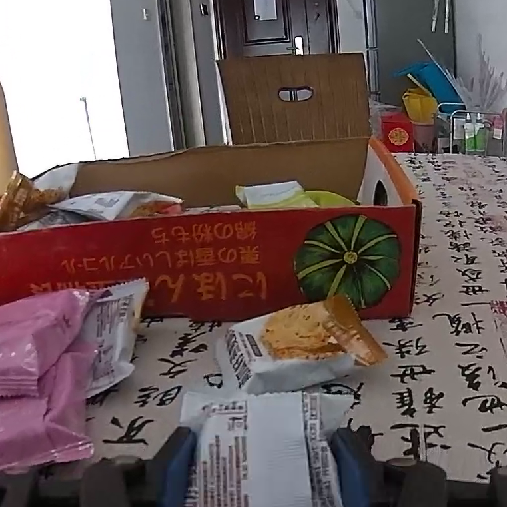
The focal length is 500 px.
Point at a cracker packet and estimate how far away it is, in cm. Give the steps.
Position in the image: (297, 348)
Edges: (220, 370), (365, 328)
Size in the image = sqrt((365 - 220)**2 + (370 - 328)**2) = 151 px
Real size ~ 7.5 cm
Distance from the camera = focal length * real size / size in the image = 500 * 7.5 / 151 = 24.8 cm
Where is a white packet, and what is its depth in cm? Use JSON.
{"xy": [264, 480], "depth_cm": 12.2}
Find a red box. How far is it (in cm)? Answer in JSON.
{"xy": [397, 128], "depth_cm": 187.7}
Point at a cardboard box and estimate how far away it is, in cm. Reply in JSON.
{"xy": [227, 266], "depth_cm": 27.5}
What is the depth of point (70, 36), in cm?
242.0
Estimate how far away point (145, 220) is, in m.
0.26
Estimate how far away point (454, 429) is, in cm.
20.2
